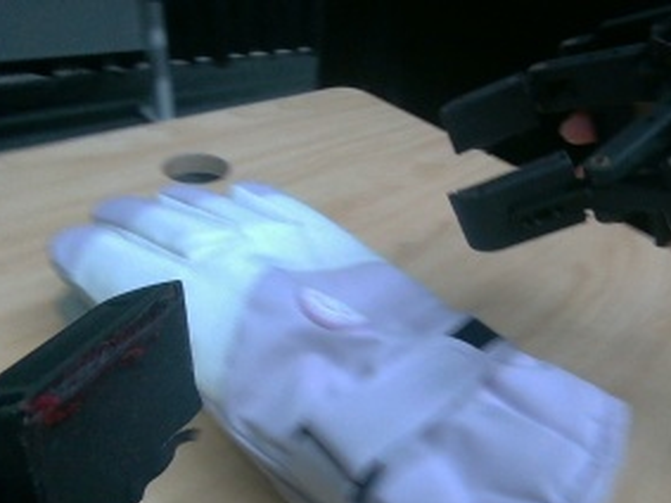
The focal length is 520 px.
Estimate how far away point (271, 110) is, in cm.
51.2
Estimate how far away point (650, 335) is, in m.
0.336
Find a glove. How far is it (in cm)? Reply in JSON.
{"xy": [435, 444], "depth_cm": 16.5}
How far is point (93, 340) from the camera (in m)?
0.065
